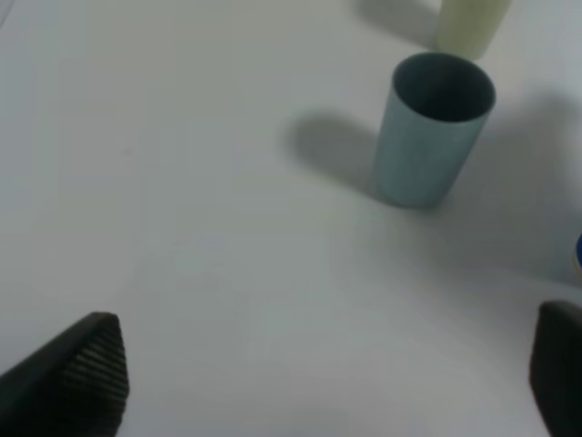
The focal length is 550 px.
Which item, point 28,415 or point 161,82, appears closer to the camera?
point 28,415

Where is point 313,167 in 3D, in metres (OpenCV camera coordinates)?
(0.019, -0.039, 0.441)

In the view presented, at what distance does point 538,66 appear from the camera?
21.28 inches

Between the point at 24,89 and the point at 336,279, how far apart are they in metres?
0.322

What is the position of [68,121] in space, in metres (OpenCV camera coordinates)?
(-0.183, -0.077, 0.461)

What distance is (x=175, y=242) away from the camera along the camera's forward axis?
1.267 ft

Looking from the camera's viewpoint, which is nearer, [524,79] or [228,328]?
[228,328]

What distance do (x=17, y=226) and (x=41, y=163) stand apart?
0.062 metres

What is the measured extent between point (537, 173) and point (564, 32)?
0.716 feet

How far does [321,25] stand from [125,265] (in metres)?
0.330

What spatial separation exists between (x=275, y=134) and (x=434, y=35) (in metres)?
0.217

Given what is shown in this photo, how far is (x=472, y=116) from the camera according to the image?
1.270 feet

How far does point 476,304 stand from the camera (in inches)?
14.41

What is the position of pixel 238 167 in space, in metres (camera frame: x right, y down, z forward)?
(-0.041, -0.038, 0.437)

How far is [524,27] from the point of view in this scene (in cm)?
57.9

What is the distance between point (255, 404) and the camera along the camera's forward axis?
31.5 centimetres

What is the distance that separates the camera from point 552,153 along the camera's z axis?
1.525 ft

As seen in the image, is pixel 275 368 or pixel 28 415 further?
pixel 275 368

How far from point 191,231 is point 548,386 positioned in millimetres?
313

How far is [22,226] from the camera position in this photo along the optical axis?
0.389 metres

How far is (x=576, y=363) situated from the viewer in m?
0.096

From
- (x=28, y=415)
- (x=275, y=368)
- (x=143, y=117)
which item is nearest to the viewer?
(x=28, y=415)

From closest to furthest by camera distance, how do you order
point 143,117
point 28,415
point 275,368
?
1. point 28,415
2. point 275,368
3. point 143,117
